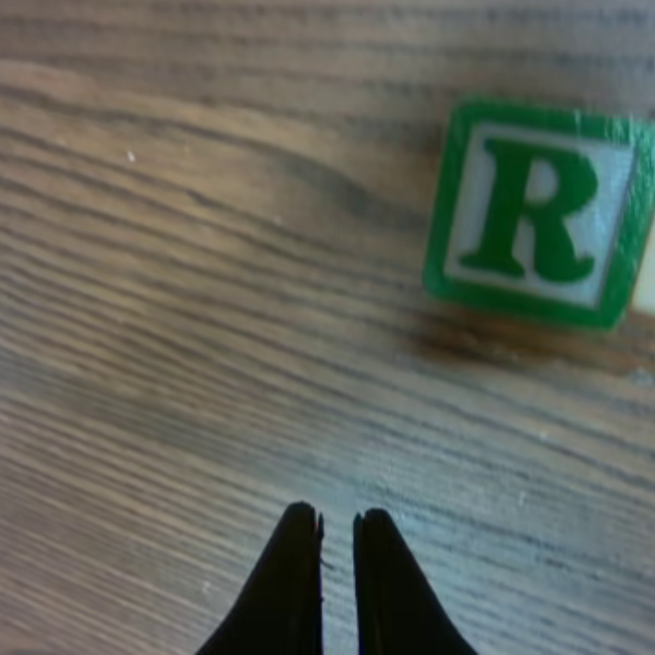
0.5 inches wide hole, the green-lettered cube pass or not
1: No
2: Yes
1
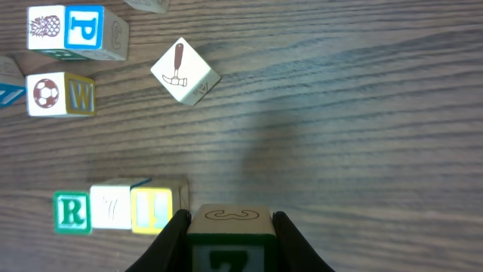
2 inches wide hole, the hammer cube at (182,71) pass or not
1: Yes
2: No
1
